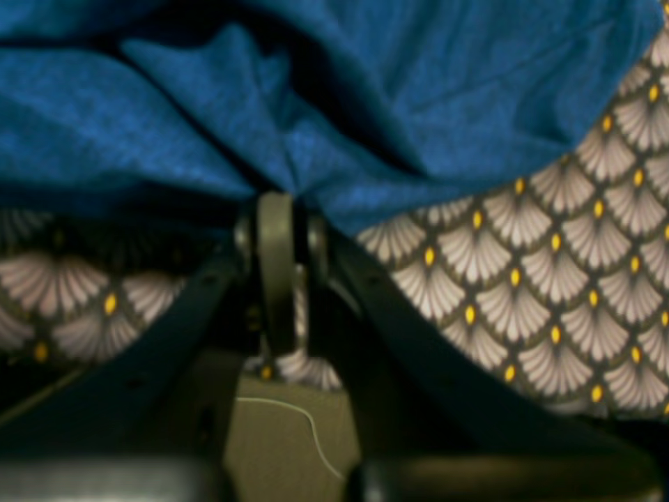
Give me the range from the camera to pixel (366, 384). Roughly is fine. ~8 cm.
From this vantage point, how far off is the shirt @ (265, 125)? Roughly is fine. ~11 cm.
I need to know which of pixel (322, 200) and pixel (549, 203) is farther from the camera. Pixel (549, 203).
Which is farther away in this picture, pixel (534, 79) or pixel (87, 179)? Pixel (534, 79).
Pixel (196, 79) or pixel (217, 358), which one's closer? Pixel (217, 358).
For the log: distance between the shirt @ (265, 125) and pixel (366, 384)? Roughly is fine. ~8 cm.
